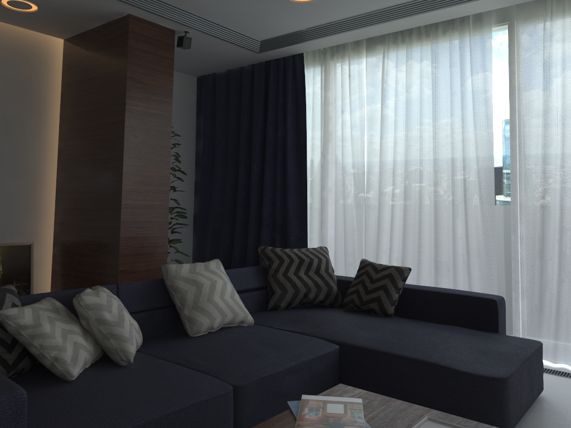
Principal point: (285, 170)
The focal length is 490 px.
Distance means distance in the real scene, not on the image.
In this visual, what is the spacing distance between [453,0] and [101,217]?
10.4ft

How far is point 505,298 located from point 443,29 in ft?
7.19

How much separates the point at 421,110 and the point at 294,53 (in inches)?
56.3

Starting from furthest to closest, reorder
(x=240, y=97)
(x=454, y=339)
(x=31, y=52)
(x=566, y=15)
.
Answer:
(x=240, y=97) > (x=31, y=52) > (x=566, y=15) > (x=454, y=339)

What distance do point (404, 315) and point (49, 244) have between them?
10.5ft

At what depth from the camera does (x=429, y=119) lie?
412 centimetres

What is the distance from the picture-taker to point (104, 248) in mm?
3891

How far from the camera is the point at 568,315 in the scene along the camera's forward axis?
3339mm

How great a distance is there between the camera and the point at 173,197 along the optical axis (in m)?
5.48

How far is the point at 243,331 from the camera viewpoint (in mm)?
2827

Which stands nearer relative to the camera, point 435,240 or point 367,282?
point 367,282

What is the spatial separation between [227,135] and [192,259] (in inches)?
58.9

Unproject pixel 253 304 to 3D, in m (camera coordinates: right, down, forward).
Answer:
(-0.22, 0.94, 3.45)

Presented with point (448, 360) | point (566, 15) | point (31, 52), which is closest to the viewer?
point (448, 360)

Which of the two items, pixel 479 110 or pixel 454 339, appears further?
pixel 479 110

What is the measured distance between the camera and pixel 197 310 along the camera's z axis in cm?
276

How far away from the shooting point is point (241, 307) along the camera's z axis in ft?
9.83

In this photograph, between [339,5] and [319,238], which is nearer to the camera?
[339,5]

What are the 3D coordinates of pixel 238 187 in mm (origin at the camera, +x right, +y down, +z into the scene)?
(-493, 185, 5212)

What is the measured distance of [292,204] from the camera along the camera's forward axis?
4804 millimetres

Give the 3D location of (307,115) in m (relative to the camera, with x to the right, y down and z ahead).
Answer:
(0.22, -0.54, 4.86)

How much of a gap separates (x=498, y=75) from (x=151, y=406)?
3384 mm

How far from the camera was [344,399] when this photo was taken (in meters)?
1.78
